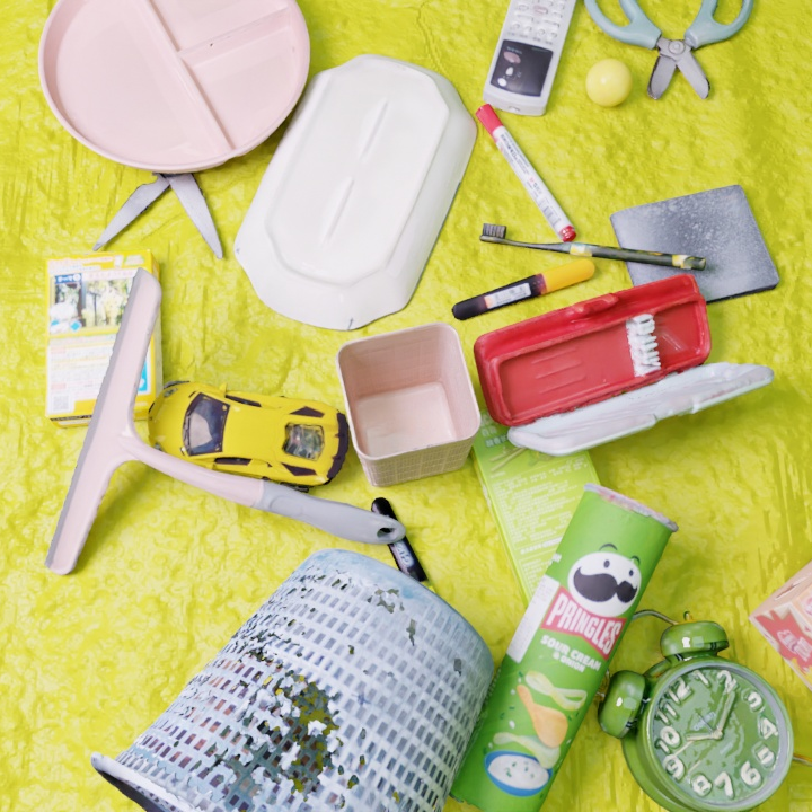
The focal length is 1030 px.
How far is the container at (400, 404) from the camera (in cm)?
77.0
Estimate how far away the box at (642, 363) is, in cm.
76.7
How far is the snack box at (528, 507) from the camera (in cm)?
79.5
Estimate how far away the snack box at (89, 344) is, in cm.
83.1
